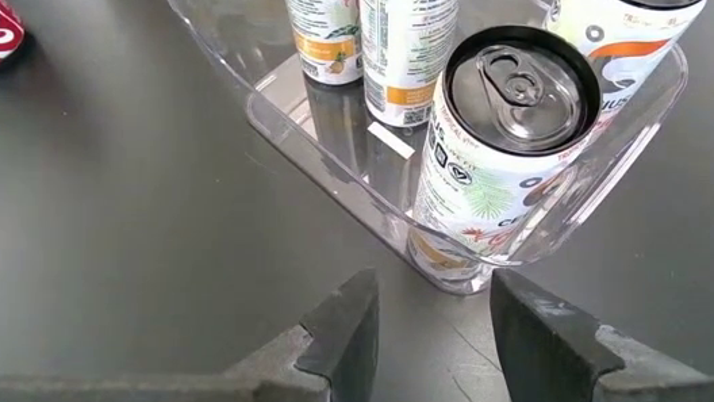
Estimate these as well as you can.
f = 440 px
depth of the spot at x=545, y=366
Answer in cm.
7.1
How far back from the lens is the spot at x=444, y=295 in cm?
27.9
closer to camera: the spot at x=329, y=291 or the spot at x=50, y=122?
spot at x=329, y=291
